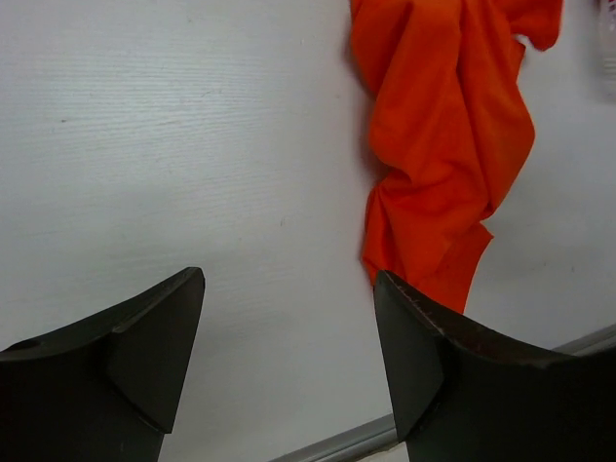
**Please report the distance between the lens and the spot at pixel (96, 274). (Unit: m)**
~0.266 metres

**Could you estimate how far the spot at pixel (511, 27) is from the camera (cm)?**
~37.7 centimetres

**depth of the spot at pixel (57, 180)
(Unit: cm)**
~25.4 centimetres

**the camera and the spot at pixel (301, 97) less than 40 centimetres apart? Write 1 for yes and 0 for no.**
1

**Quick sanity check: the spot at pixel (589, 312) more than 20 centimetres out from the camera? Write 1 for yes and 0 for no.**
1

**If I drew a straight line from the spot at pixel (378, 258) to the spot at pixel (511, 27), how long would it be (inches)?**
~10.4 inches

